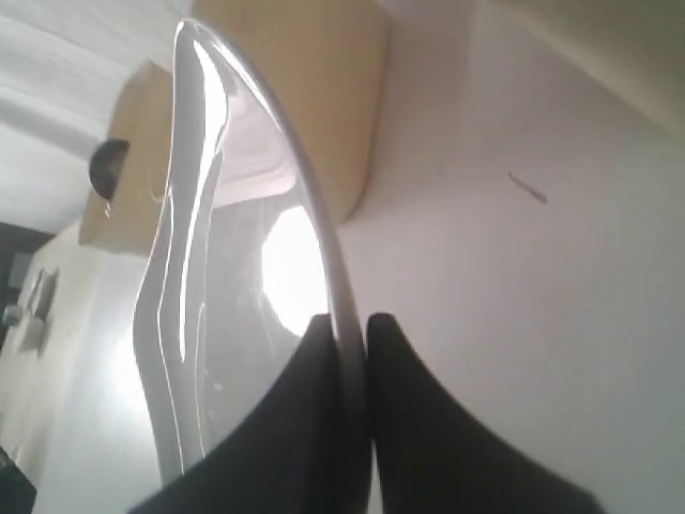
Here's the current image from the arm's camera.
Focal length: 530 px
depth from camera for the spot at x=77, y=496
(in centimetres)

approximately 82.4 centimetres

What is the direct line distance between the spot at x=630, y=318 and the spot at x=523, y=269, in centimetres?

approximately 7.3 centimetres

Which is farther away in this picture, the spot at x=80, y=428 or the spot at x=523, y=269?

the spot at x=80, y=428

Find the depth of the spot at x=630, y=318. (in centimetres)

approximately 27.8 centimetres

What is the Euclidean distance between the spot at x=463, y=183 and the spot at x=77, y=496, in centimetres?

approximately 79.1 centimetres

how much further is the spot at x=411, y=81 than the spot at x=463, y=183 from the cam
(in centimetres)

approximately 9.3 centimetres

